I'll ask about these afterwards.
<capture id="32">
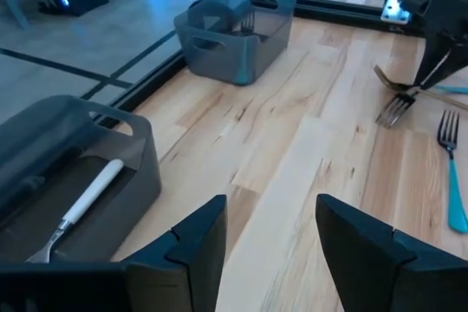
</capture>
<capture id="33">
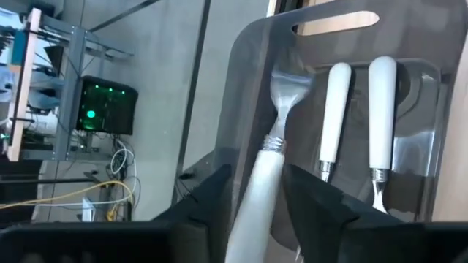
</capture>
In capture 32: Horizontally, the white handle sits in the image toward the left.
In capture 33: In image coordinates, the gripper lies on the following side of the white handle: left.
